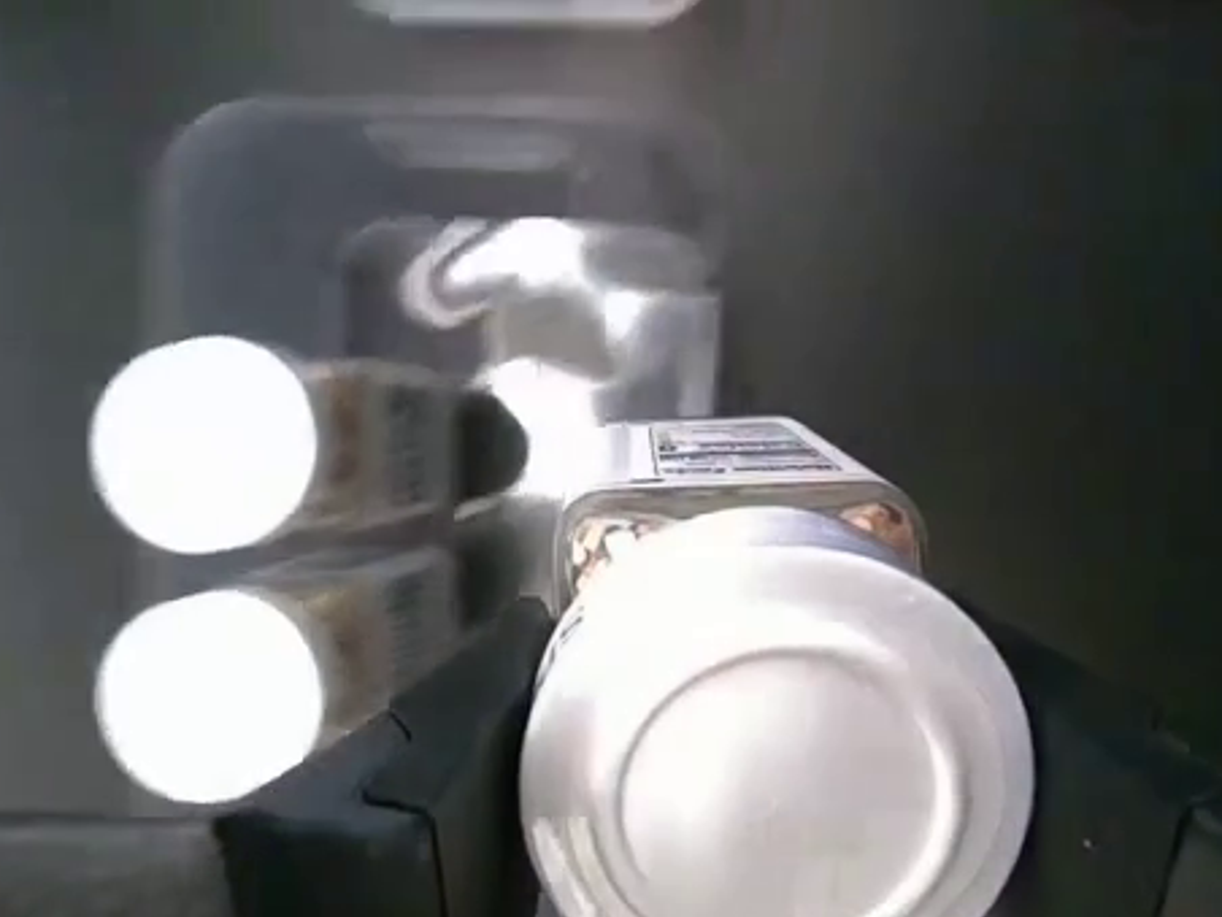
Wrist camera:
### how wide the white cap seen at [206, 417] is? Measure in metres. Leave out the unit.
0.047

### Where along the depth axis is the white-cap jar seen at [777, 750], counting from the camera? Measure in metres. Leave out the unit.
0.075

